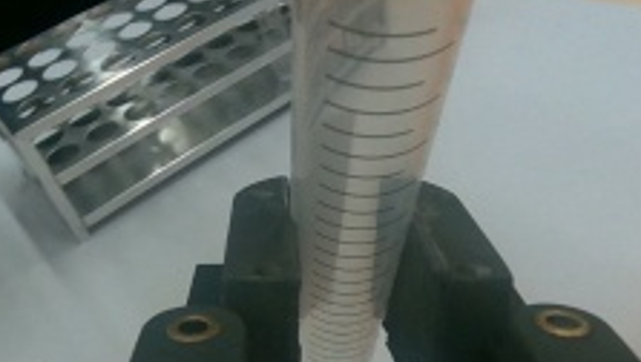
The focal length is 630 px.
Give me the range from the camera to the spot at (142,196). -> Maybe 352 millimetres.
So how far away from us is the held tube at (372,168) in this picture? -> That's 73 millimetres.
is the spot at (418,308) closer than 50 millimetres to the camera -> no
